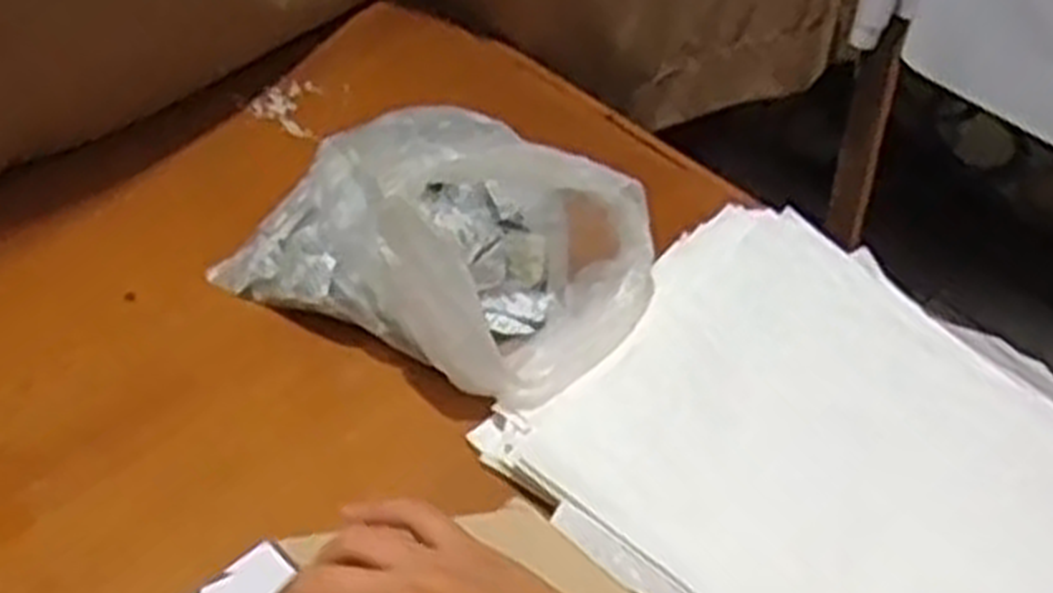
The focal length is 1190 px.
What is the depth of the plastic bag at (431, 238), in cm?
71.8
